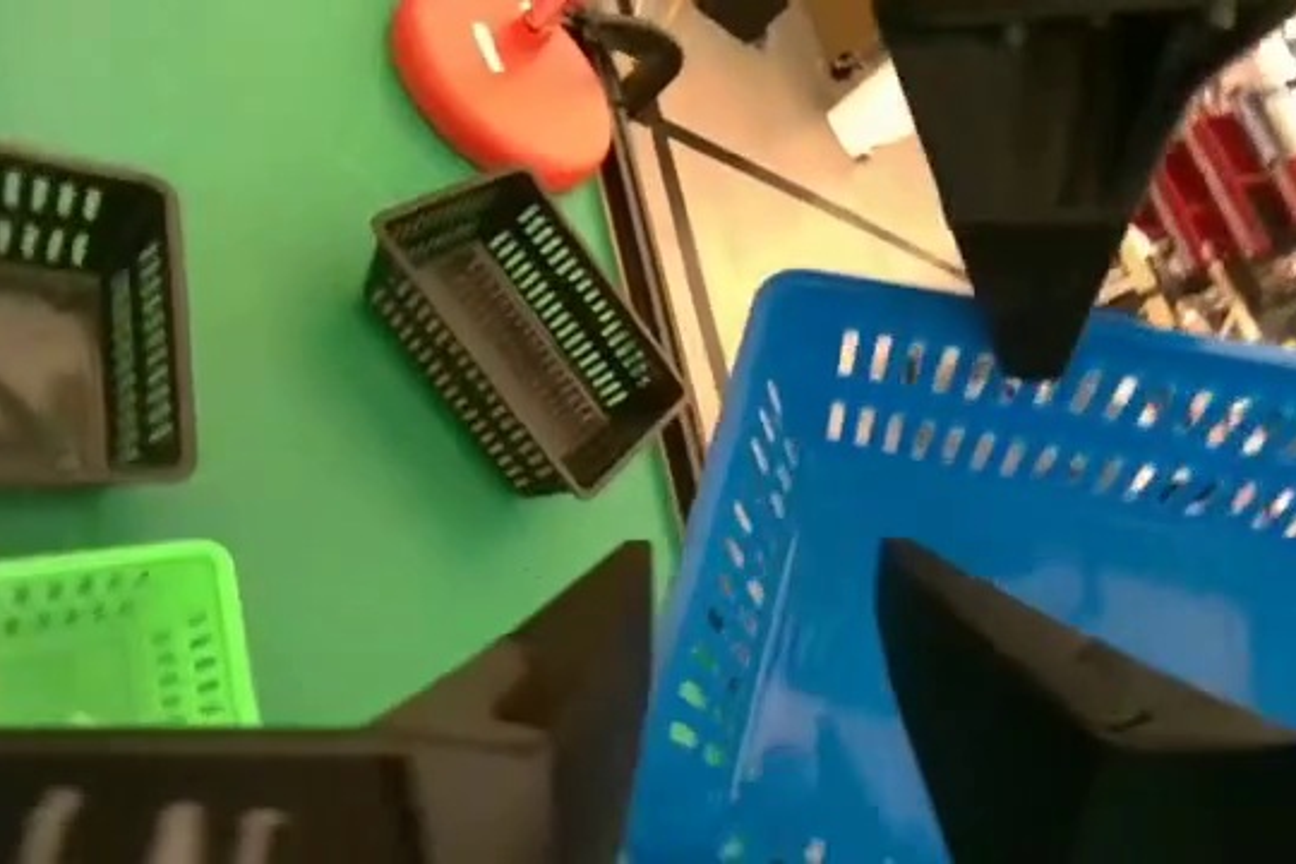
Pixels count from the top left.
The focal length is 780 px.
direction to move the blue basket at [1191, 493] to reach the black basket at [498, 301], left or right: left
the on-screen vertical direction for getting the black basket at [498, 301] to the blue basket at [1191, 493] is down
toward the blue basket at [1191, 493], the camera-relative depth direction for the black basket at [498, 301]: closer
